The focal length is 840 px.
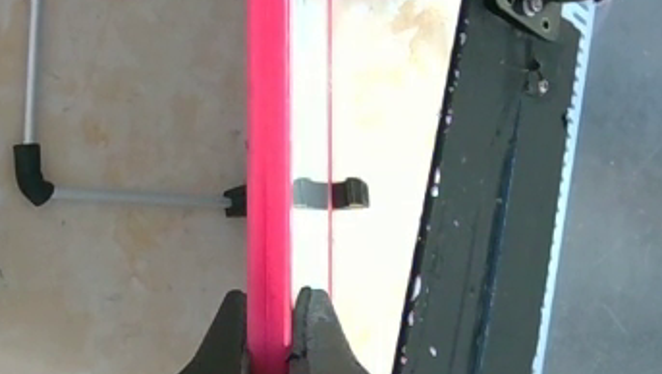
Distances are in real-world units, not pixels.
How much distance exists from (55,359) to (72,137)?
0.094 m

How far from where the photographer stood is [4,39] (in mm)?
332

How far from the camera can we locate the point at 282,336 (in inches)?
4.39

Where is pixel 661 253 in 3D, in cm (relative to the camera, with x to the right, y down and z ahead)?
(25.5, 5.2, 66.5)

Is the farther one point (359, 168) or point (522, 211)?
point (522, 211)

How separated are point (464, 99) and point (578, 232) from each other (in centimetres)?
14.2

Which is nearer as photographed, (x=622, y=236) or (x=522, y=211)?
(x=522, y=211)

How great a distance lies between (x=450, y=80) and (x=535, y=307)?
0.161 meters

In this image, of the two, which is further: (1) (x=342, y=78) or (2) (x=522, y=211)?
(2) (x=522, y=211)

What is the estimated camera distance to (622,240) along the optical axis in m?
0.629

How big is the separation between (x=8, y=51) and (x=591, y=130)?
0.422 meters

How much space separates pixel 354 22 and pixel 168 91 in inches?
5.01

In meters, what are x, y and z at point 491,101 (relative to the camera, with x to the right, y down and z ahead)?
(0.100, -0.054, 0.537)

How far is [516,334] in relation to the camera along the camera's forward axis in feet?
1.769

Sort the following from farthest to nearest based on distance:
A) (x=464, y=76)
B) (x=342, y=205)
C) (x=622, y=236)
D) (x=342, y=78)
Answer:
(x=622, y=236), (x=464, y=76), (x=342, y=78), (x=342, y=205)

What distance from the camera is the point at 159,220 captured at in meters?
0.376

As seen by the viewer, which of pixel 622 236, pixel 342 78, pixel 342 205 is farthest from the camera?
pixel 622 236

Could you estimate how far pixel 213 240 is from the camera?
1.294 feet

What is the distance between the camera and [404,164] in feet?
1.593

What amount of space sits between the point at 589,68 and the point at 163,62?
1.152ft

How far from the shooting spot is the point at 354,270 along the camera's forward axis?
0.453 metres

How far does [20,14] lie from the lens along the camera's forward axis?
337mm

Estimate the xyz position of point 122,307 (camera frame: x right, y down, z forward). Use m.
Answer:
(-0.092, 0.053, 0.360)
